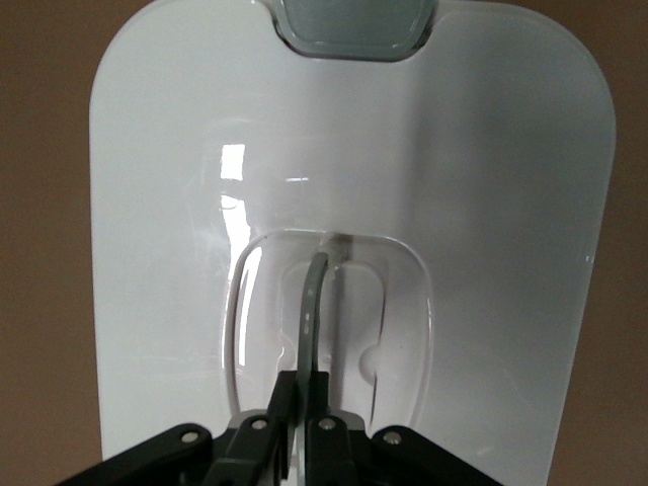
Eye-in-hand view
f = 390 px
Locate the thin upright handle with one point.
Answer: (316, 294)
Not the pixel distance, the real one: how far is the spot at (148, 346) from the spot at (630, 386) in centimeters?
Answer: 23.2 cm
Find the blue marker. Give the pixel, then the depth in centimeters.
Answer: not in the image
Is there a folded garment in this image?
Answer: no
